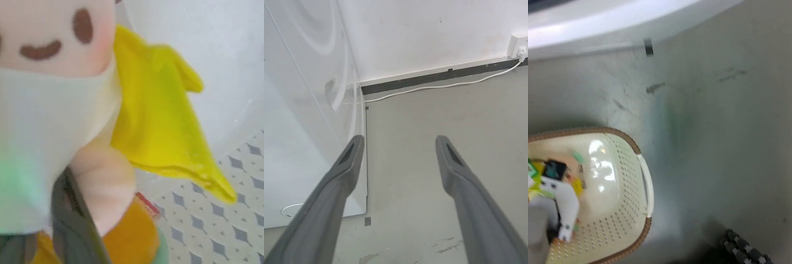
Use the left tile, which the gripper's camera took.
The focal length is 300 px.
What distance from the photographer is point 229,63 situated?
0.182 metres

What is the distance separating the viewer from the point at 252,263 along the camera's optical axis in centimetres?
14.9

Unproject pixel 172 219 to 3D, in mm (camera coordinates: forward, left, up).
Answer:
(178, -22, -50)

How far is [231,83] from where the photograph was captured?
188 millimetres

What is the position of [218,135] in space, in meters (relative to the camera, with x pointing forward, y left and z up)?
(0.194, -0.049, -0.003)

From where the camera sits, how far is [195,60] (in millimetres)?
176

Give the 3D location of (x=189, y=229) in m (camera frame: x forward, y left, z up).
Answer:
(0.171, -0.030, -0.054)

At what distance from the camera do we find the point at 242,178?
0.177m

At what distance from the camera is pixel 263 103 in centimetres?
18.4

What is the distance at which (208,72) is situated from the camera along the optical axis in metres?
0.182

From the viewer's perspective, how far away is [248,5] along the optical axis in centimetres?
16.6

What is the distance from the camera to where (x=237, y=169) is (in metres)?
0.181
